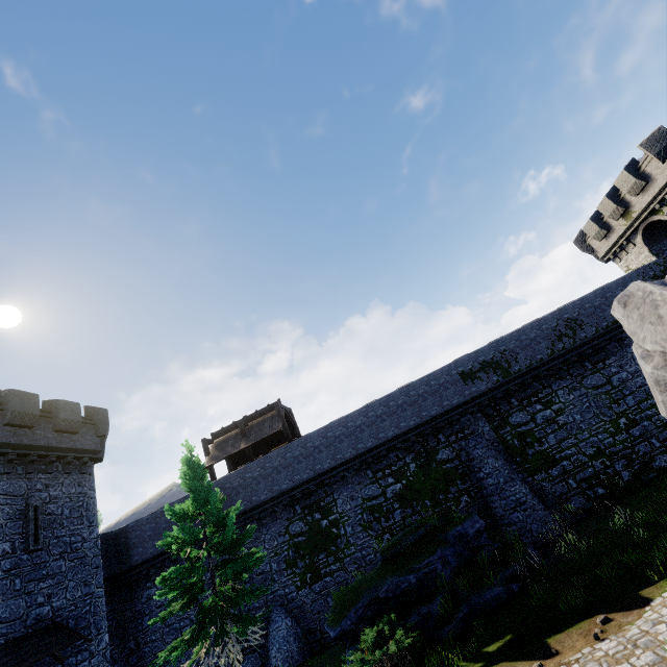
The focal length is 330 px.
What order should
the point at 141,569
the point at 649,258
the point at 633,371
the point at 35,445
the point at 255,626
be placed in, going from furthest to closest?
the point at 649,258 → the point at 141,569 → the point at 633,371 → the point at 35,445 → the point at 255,626

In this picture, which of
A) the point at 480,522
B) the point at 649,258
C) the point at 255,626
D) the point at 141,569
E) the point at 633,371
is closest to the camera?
the point at 255,626

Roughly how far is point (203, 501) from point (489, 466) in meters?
15.0

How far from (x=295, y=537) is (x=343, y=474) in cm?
469

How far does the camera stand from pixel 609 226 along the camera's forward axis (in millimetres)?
27344

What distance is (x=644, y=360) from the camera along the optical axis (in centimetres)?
347

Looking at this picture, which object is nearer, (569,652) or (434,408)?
(569,652)

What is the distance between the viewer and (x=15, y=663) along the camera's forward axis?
1256 cm

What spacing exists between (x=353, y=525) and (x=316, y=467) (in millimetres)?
3967

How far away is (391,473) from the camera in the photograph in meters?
20.5

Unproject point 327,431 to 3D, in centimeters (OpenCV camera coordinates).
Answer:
(-38, 645, 2184)

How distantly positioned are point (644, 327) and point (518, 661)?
1118 centimetres

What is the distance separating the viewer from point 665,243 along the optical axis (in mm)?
25469

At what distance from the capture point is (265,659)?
18.3 meters

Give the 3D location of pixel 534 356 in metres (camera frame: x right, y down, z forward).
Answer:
(12.53, 1.46, 20.83)

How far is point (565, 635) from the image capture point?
30.6 ft

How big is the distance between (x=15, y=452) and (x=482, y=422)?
2493cm

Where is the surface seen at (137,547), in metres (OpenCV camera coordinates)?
(-12.77, 13.92, 21.67)

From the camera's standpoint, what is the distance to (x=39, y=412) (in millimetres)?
17578

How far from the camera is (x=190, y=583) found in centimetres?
1281

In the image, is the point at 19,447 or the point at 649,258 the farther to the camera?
the point at 649,258

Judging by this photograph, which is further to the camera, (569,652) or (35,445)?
(35,445)

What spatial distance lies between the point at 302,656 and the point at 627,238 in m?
36.4
